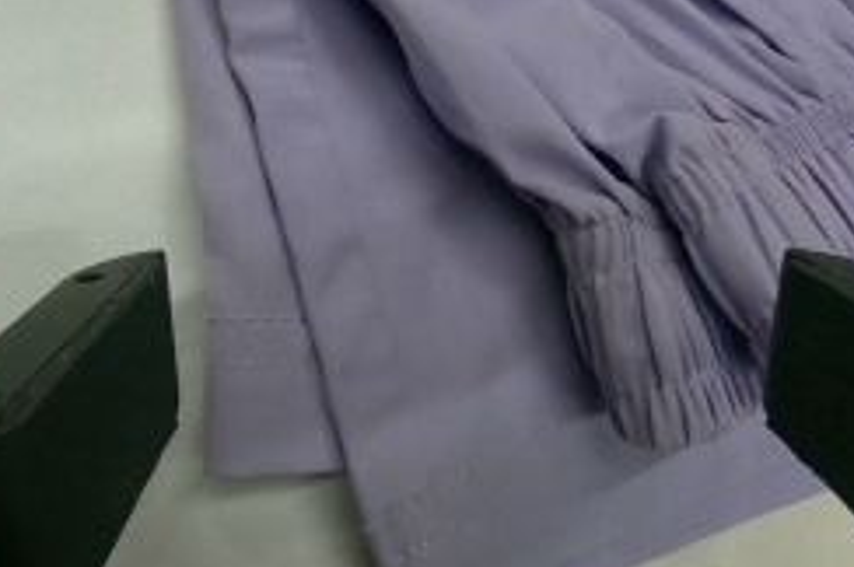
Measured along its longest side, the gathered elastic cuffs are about 3.6 centimetres.
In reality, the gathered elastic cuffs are 2.2 centimetres wide.
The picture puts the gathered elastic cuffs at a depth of 12.3 centimetres.
